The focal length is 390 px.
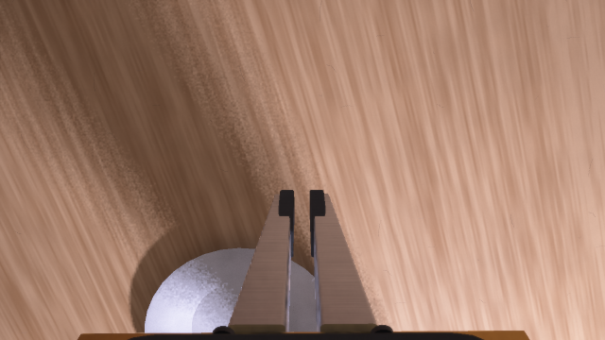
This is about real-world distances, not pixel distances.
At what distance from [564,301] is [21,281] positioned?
1.467 ft

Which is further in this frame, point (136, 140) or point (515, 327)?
point (515, 327)

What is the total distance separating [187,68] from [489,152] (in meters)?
0.23

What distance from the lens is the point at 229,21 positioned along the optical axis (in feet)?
0.90

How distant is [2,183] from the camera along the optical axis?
295 millimetres

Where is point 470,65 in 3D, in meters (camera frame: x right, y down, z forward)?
(0.122, -0.076, 0.284)

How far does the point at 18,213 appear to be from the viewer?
0.30 meters

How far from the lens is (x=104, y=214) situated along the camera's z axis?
30.3 centimetres

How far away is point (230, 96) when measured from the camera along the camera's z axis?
285 mm

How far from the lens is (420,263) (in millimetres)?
318

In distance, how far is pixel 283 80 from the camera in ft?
0.93

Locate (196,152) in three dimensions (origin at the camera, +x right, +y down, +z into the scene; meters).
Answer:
(-0.080, -0.013, 0.293)

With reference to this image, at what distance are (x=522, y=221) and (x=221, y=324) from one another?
0.843 ft

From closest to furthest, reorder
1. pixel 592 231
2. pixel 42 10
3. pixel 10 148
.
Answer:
pixel 42 10
pixel 10 148
pixel 592 231

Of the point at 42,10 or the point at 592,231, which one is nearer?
the point at 42,10

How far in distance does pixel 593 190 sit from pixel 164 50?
34.3 cm

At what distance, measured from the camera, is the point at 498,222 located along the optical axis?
31.1 cm

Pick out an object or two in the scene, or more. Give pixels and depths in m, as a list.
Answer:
- plate (216, 293): 0.315 m
